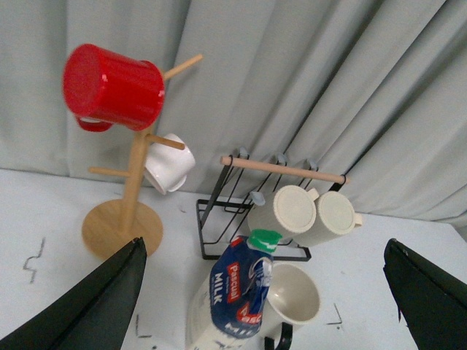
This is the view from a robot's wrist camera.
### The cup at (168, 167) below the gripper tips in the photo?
no

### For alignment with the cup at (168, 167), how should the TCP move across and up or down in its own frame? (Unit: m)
0.100 left and 0.121 down

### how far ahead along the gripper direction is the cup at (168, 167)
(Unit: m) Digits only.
0.287

